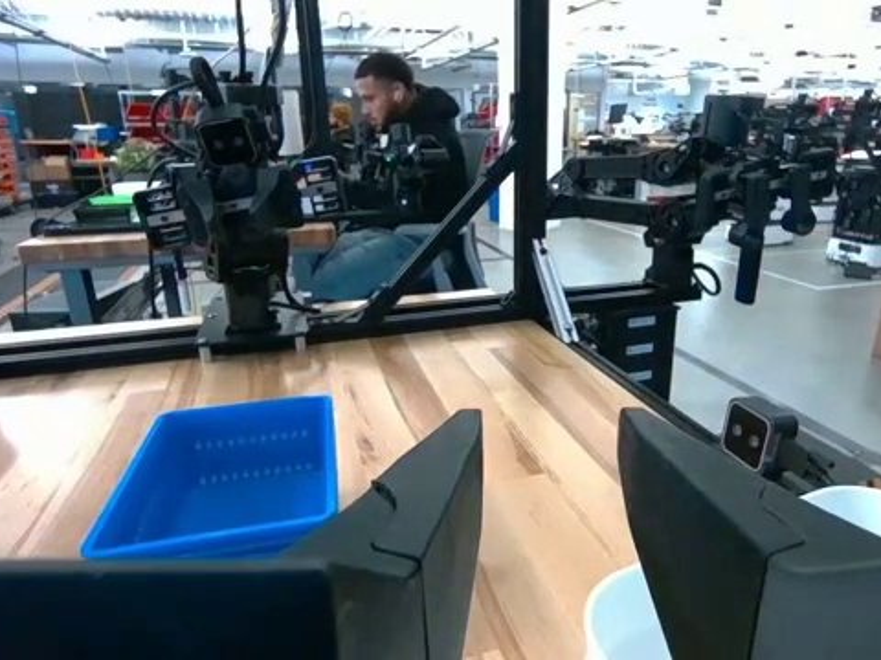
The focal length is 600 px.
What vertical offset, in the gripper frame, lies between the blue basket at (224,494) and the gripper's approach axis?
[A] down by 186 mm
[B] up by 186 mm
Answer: A
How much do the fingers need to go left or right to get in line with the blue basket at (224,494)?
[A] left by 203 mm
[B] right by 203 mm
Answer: A
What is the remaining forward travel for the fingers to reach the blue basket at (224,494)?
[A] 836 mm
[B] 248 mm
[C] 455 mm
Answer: B
